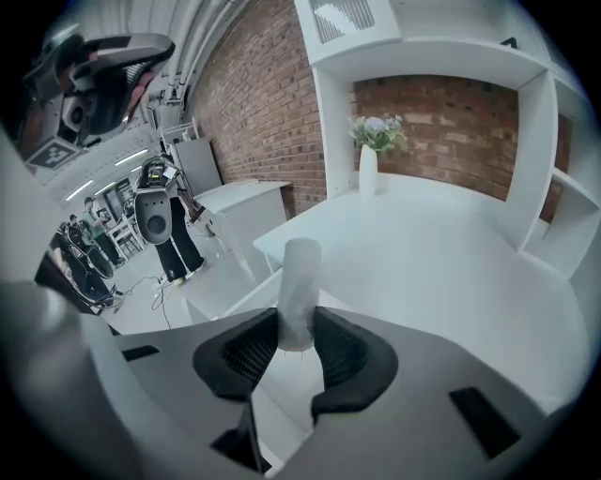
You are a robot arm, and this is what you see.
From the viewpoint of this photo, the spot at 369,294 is 20.2 centimeters away.
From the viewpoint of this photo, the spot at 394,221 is 36.0 centimeters away.
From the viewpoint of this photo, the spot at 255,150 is 118.4 centimeters away.
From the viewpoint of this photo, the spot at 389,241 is 29.8 centimeters away.
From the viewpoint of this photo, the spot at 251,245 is 101.1 centimeters away.
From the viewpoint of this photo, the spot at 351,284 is 22.3 centimeters away.
